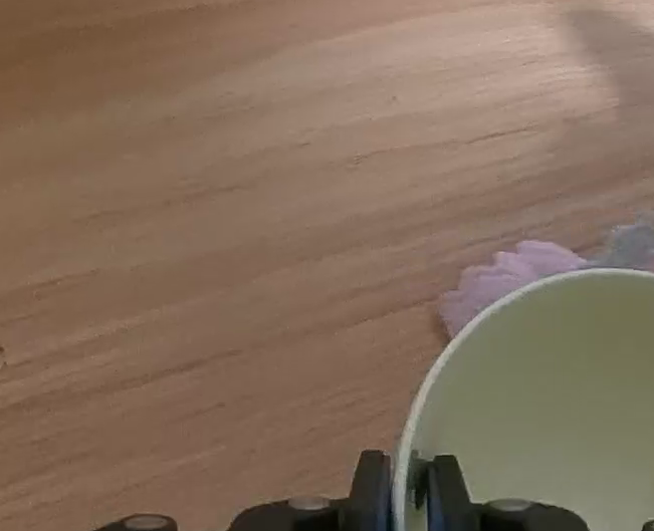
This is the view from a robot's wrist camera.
Let me check the distance from the bowl seen at (632,403) to the table seen at (260,121). Answer in millimeters. Digits only. 160
Find the depth of the bowl seen at (632,403). Answer in millimeters. Digits only. 171
Please tell me the depth of the table seen at (260,121) as seen from the camera. Answer in millimeters. Digits only. 264
Determine whether pixel (277,276) is located at a distance greater than 500 millimeters from the camera. Write 1 for yes and 0 for no. 0
Work out how far pixel (210,463) is from the camera's viewpoint. Answer in millimeters. Digits only. 194
How much further away from here is pixel (341,260) than pixel (649,361)? Answer in millimeters. Digits only. 68
Pixel (236,367) is how far from the camera? Answer in millimeters. Digits only. 211
